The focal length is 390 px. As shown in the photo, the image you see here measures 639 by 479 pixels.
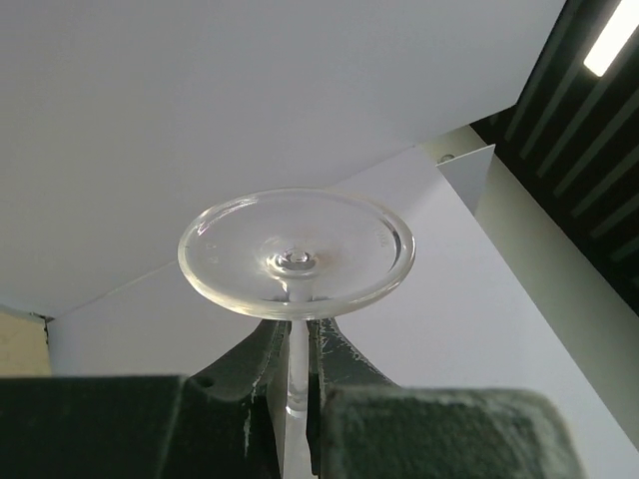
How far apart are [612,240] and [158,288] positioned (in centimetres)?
213.3

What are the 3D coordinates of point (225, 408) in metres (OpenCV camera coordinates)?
(-0.011, 0.018, 0.041)

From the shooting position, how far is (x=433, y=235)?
0.84 m

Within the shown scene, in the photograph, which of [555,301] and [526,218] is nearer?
[555,301]

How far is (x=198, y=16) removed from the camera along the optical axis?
0.48 metres

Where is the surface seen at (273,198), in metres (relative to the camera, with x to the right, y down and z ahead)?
(-0.018, -0.016, 0.135)

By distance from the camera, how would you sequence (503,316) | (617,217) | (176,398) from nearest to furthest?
(176,398), (503,316), (617,217)

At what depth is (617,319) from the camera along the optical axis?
2.02m

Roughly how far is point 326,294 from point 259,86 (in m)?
0.58

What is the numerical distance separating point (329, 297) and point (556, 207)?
251.9 cm

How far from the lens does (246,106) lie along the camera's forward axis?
0.62 m

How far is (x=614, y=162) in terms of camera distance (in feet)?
5.65

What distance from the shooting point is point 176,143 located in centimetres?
62.1

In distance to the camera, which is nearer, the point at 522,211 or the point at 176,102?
the point at 176,102

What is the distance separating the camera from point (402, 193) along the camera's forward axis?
88.6 centimetres

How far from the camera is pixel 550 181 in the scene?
216.0cm

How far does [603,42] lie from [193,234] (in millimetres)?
1927

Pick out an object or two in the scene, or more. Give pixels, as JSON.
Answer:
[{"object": "wine glass", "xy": [297, 253]}]
